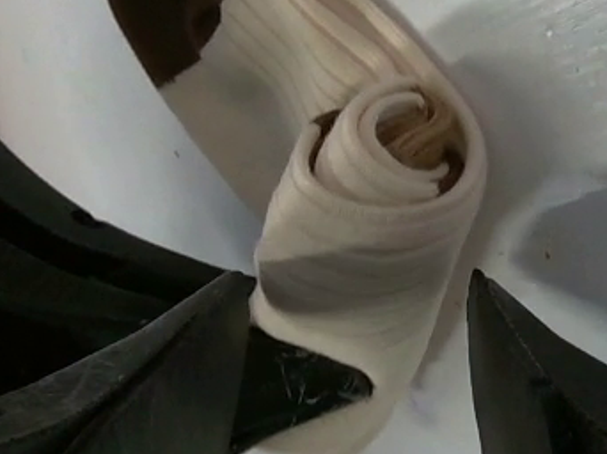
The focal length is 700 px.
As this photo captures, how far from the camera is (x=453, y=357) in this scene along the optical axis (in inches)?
7.22

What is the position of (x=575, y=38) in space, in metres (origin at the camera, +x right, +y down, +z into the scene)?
(0.048, -0.034, 0.118)

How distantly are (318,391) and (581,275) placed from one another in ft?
0.231

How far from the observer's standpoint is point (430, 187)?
0.135 m

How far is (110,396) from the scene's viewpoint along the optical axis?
8.7 centimetres

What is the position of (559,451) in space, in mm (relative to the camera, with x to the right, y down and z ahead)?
(26, 23, 70)

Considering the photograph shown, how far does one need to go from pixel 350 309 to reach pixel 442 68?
0.056 m

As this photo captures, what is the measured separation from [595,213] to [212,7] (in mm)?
109

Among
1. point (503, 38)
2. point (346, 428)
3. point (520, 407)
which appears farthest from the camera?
point (346, 428)

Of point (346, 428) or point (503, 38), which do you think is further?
point (346, 428)

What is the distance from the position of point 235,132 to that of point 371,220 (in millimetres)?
82

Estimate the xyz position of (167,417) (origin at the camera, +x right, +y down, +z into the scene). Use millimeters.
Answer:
(-18, 26, 99)

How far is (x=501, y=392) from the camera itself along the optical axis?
0.342 feet

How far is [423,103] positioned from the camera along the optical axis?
0.144 metres

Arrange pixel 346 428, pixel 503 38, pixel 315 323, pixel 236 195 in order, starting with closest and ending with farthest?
1. pixel 503 38
2. pixel 315 323
3. pixel 346 428
4. pixel 236 195

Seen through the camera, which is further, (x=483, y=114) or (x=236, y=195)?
(x=236, y=195)

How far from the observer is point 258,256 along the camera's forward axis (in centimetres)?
15.5

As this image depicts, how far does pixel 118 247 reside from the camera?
183 millimetres

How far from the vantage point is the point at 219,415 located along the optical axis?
0.127 meters

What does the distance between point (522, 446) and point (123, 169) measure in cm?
24.7

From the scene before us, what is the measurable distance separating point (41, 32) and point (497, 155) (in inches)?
9.36

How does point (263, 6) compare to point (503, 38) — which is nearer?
point (503, 38)

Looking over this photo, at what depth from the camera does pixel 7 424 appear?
0.251 feet
